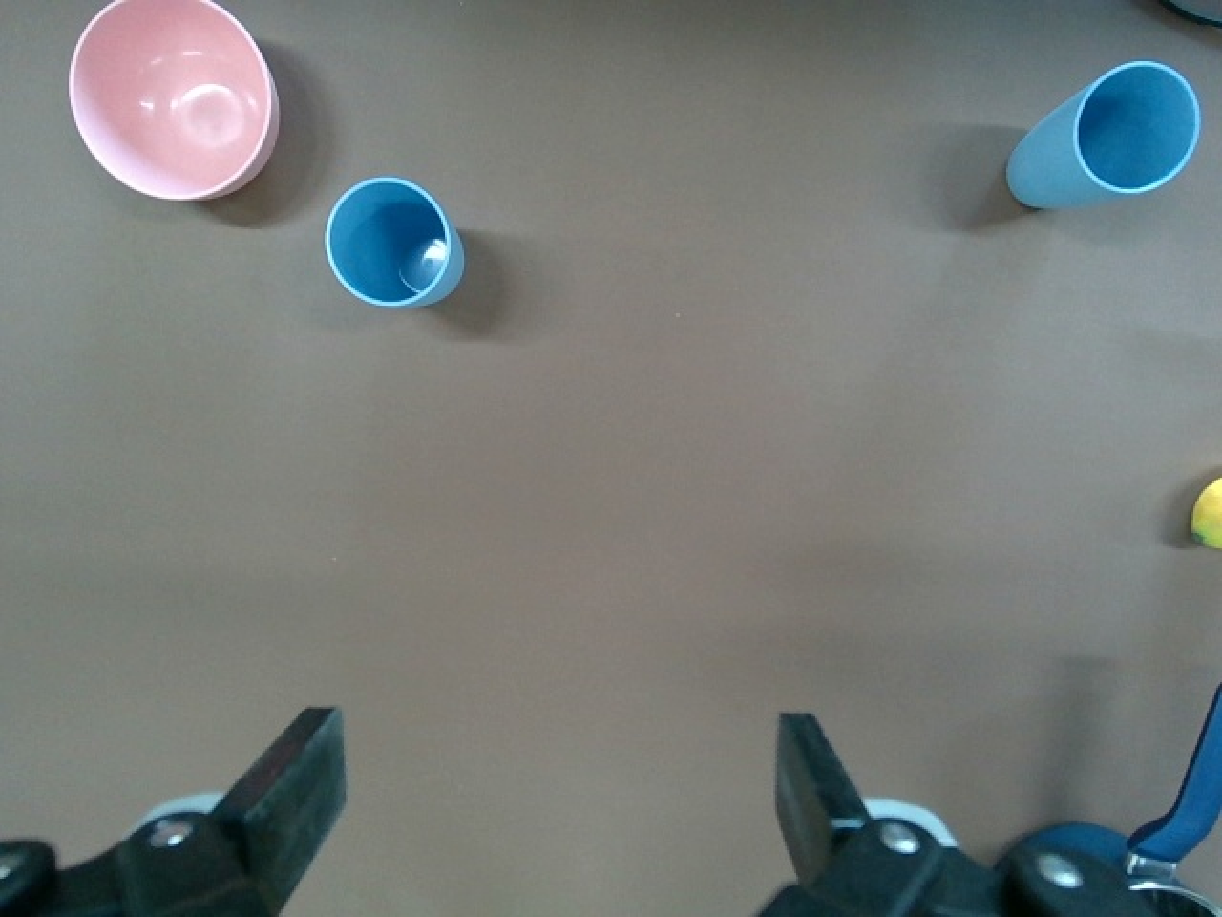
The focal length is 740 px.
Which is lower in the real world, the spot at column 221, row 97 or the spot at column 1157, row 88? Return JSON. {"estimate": "spot at column 221, row 97"}
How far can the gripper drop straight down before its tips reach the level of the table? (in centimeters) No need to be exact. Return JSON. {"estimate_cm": 43}
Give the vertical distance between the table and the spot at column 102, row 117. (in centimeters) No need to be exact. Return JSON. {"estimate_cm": 4}
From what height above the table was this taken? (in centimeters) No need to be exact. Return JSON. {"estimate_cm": 58}
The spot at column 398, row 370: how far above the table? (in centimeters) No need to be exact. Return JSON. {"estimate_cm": 0}
